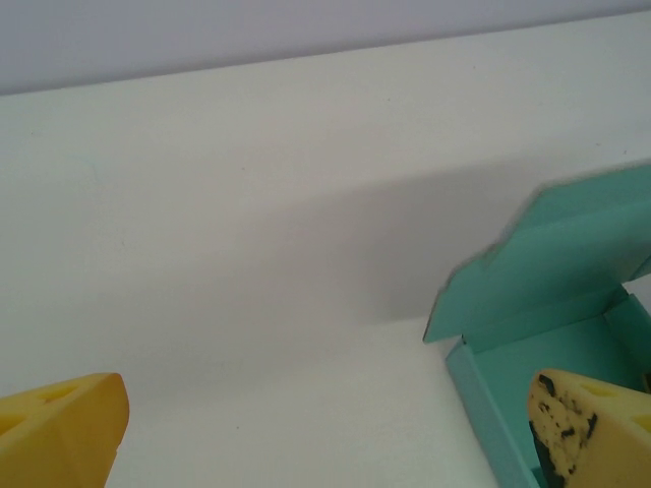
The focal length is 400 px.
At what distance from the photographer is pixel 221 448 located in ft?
0.885

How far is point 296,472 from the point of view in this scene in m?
0.263

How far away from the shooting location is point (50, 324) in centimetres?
31.3

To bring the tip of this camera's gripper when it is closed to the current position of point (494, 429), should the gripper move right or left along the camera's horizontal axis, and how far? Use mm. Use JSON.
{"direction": "right", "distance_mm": 109}

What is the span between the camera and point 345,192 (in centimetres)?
39.0

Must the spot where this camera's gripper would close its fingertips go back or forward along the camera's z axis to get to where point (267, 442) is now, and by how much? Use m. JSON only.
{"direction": "forward", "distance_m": 0.179}

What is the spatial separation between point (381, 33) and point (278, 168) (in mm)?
262

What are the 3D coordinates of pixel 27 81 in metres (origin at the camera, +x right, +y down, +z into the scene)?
(-0.355, -0.196, 0.477)

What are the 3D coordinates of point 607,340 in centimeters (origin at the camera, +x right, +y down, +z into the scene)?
(22.8, 7.7, 31.5)

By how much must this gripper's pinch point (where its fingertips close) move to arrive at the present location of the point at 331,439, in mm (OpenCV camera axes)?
(4, 101, 181)

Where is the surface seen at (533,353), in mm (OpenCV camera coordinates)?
(165, 85, 308)

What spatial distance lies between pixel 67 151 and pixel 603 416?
1.581 ft

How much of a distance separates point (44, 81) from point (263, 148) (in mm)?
300

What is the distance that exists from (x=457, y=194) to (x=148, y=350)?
12.15 inches

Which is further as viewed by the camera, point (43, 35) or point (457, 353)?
point (43, 35)

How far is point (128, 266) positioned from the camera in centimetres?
34.2

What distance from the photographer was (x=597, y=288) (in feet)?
0.959

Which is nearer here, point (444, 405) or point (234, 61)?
point (444, 405)

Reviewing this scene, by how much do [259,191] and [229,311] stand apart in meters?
0.125

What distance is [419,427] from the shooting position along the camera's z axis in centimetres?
27.9

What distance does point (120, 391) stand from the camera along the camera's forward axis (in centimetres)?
9.2

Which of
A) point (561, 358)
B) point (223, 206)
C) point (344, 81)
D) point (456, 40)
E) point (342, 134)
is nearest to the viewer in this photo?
point (561, 358)

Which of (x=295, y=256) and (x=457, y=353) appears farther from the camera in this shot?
(x=295, y=256)

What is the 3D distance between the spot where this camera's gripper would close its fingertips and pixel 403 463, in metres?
0.214

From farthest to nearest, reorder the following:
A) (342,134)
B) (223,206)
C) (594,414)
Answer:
1. (342,134)
2. (223,206)
3. (594,414)

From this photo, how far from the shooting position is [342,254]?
353 mm

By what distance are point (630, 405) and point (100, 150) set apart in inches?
18.28
